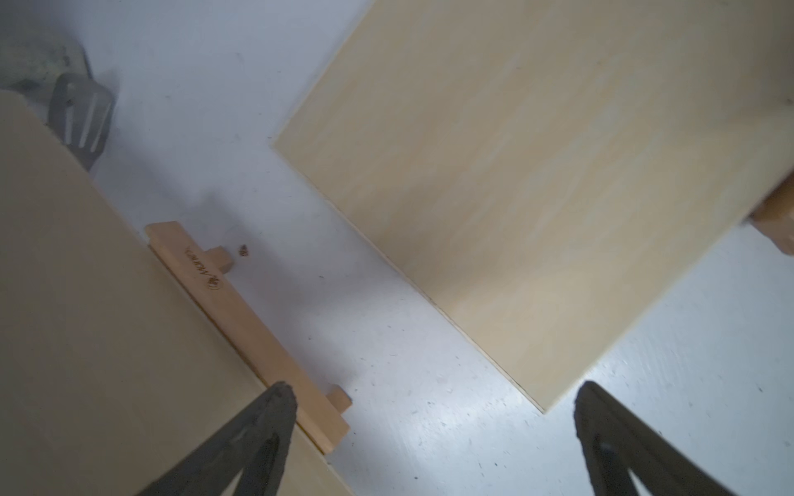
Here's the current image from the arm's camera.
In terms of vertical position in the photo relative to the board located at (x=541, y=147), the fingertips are further down.
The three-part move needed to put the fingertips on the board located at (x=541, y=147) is 11.1 centimetres right, 6.0 centimetres up and 18.9 centimetres forward.
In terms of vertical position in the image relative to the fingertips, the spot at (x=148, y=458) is further down.
